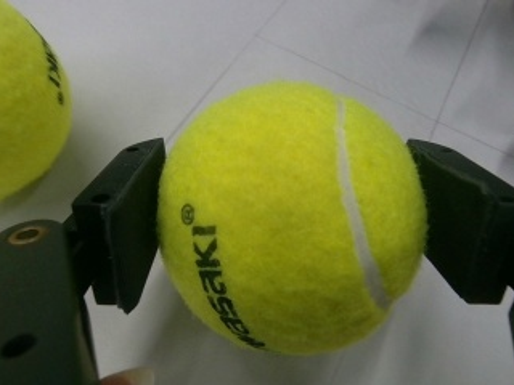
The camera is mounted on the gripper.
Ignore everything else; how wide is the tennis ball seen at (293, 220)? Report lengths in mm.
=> 56 millimeters
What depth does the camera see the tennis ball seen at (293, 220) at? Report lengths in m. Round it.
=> 0.06 meters
